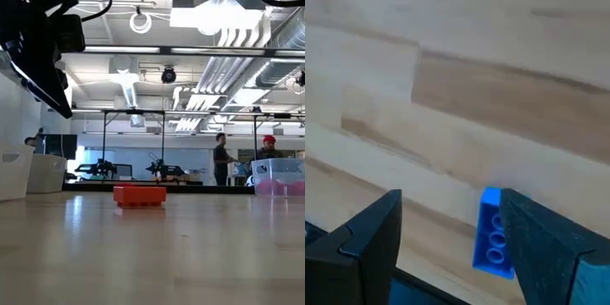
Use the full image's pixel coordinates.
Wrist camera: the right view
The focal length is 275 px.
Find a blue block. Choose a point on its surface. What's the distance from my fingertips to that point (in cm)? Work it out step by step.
Where the fingertips would meet: pixel (454, 199), depth ≈ 10.9 cm
Blue block: pixel (492, 242), depth ≈ 20.3 cm
Forward = object depth - fingertip depth = 20.3 - 10.9 = 9.4 cm
Right of the fingertips ≈ 3.8 cm
Down from the fingertips ≈ 4.8 cm
Total distance = √(forward² + right² + down²) = √(9.4² + 3.8² + 4.8²) = 11.2 cm
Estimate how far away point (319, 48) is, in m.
0.223
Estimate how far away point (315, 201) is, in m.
0.305
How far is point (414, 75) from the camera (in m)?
0.201
